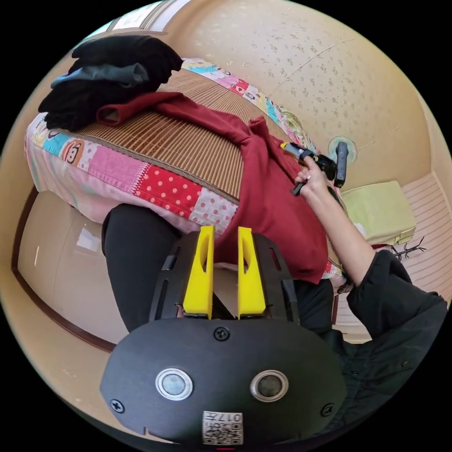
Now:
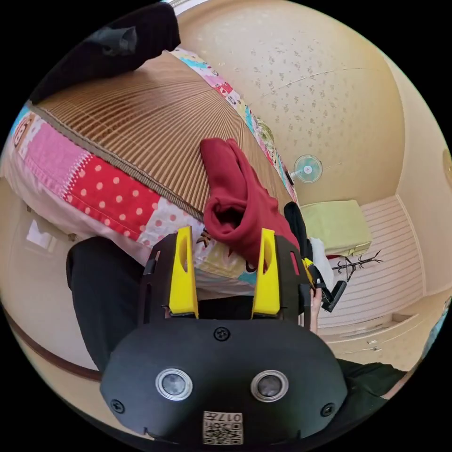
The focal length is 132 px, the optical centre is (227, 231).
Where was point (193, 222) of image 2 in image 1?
[228, 204]
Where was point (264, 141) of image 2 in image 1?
[292, 129]
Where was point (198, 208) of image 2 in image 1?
[231, 193]
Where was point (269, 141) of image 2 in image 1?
[297, 128]
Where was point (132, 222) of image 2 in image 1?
[185, 205]
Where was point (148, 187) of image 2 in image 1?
[193, 181]
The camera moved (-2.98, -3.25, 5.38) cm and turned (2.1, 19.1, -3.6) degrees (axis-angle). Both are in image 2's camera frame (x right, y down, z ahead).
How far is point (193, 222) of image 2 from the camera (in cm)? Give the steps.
Same point in image 1: (228, 204)
Lens distortion: small
With the camera's turn undone = (228, 204) rotated by (-2.1, -19.1, 3.6) degrees = (184, 206)
Shift in y = 206 - 222 = -16 px
Pixels from centre = 206 - 231 = -25 px
Depth = (focal length * move down - pixels from centre * move ahead) / shift = (132 * (-3.25) - (-25) * 5.38) / (-16) = (-429 - (-134.5)) / (-16) = -294.5 / (-16) = 18.4 cm
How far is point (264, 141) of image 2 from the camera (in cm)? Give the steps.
Same point in image 1: (292, 129)
Lens distortion: too large to triangulate
Depth ≈ 98.0 cm
